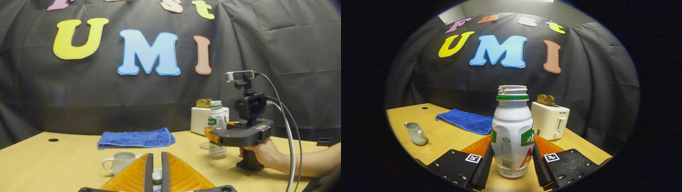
[request] Compared with the round coaster at pixel (204, 146), is the spot at (225, 181) farther from the camera?
[reply] no
[request] How far off is the blue towel at pixel (136, 137) from whoever took this picture?
[reply] 0.606 meters, roughly.
[request] What's the z-distance of the spot at (175, 21) from the camera?
[reply] About 0.909 meters from the camera.
[request] Is the spot at (268, 57) farther from the camera than the spot at (226, 181), or is it the other way around?
[reply] The farther one is the spot at (268, 57).
